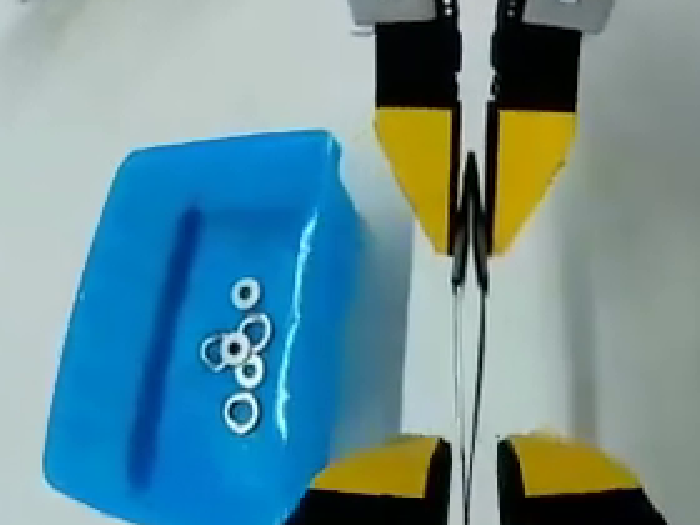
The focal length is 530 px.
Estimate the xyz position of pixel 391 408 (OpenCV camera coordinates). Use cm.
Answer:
(1.5, 6.1, 21.4)

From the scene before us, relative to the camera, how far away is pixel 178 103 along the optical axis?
0.35 m

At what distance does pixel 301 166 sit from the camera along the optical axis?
233mm

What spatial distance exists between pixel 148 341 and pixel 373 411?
0.12 metres

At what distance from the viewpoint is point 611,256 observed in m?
0.21

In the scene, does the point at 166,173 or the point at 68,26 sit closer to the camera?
the point at 166,173

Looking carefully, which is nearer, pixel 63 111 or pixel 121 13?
pixel 63 111

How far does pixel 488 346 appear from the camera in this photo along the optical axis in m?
0.21

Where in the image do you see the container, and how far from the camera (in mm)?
[196, 326], 257 mm

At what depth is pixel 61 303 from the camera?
0.30m

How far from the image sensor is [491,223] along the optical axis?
14.1 cm

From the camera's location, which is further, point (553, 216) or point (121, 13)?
point (121, 13)

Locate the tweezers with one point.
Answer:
(463, 346)

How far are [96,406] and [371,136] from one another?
19.8 cm

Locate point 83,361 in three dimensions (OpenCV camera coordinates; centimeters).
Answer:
(-12.4, 4.7, 21.9)

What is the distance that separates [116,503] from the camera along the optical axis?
18.2 centimetres

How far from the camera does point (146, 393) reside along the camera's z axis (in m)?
0.25

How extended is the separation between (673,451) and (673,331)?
51 mm

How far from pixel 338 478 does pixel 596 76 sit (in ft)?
0.83
